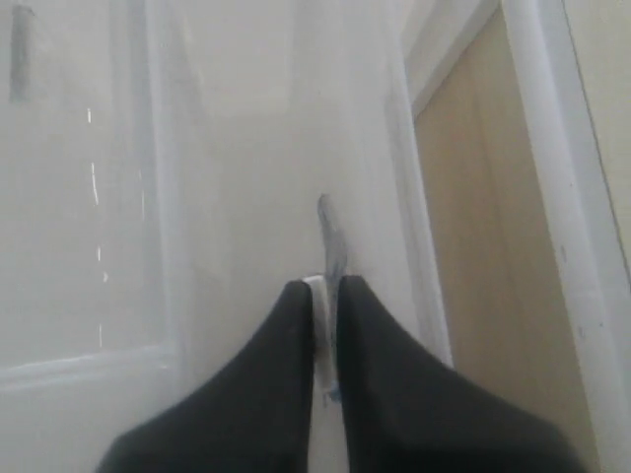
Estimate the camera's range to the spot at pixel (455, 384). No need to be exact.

3 inches

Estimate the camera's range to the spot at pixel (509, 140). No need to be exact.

9 inches

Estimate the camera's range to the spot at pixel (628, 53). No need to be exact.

6 inches

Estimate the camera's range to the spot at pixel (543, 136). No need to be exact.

8 inches

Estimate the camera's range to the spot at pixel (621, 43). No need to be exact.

6 inches

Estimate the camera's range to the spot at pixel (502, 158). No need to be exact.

9 inches

